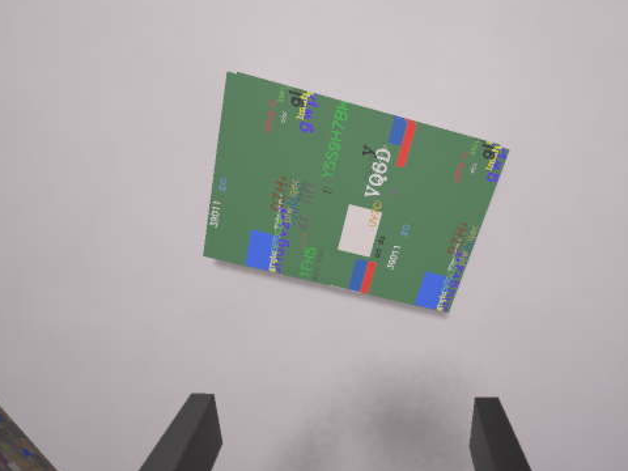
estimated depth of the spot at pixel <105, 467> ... 43.5 centimetres
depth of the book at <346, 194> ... 29.4 centimetres
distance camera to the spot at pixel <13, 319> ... 38.7 centimetres
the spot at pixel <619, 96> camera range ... 27.1 centimetres
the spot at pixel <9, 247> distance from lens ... 36.5 centimetres
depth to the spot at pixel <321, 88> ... 29.6 centimetres
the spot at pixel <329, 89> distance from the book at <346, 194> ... 6.9 centimetres
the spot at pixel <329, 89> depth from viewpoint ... 29.5 centimetres
